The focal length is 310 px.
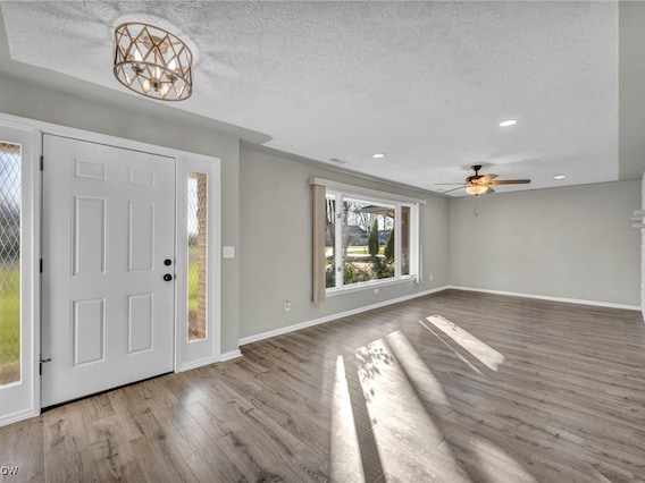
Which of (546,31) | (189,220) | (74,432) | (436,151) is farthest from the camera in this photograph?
(436,151)

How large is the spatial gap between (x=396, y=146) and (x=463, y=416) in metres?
2.90

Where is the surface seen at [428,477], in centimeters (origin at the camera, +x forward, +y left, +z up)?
(176, -59, -133)

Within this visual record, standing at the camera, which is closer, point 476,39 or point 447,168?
point 476,39

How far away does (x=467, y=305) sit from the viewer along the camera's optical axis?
6.25 metres

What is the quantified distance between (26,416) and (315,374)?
7.35ft

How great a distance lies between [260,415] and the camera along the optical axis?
235cm

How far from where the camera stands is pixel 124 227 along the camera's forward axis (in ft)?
9.03

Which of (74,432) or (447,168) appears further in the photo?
(447,168)

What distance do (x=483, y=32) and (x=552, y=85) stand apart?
1.00m

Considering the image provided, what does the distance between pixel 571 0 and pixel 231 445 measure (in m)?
3.09

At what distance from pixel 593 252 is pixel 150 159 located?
7.83 metres

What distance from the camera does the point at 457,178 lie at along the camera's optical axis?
567 centimetres

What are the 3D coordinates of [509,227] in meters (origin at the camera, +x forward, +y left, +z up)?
(7.33, -4.33, 0.33)

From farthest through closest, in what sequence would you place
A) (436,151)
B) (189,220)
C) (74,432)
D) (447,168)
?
(447,168) > (436,151) > (189,220) > (74,432)

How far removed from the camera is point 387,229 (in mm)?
6509

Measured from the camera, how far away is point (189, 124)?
311cm

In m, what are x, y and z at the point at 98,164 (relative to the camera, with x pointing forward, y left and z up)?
(2.63, 1.90, 0.65)

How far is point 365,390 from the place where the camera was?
275 cm

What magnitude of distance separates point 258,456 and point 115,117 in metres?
2.90

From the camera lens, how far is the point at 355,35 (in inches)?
69.7

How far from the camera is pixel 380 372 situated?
3.14 metres
